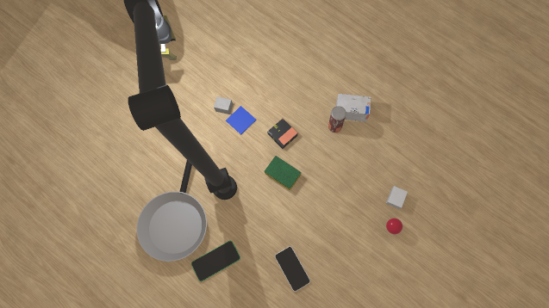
Euclidean distance the pan at (172,224) to the can at (337,119) (feet):
2.3
range to the can at (337,119) (feet):
4.2
distance camera to the ball at (394,225) (feet):
4.1
range to the tile at (240,120) (feet):
4.8
